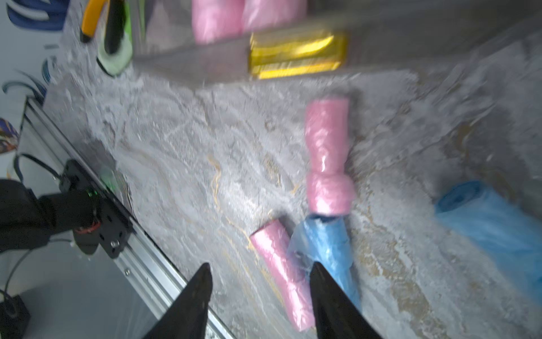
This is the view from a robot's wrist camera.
The spot at (x=279, y=93) sits 23 cm from the camera.
Looking through the camera, the spot at (x=431, y=76) is about 18 cm away.
Between the pink roll located at (x=281, y=270) and the spot at (x=470, y=75), the distance is 24 cm.
Out of the blue roll located at (x=325, y=246) and the spot at (x=163, y=156), closest to the camera is the blue roll located at (x=325, y=246).
Of the spot at (x=291, y=292) and the spot at (x=85, y=64), the camera is closer to the spot at (x=291, y=292).
Of the spot at (x=82, y=64) and the pink roll located at (x=281, y=270), the camera is farther from the spot at (x=82, y=64).
The spot at (x=470, y=75) is at a depth of 17 cm.
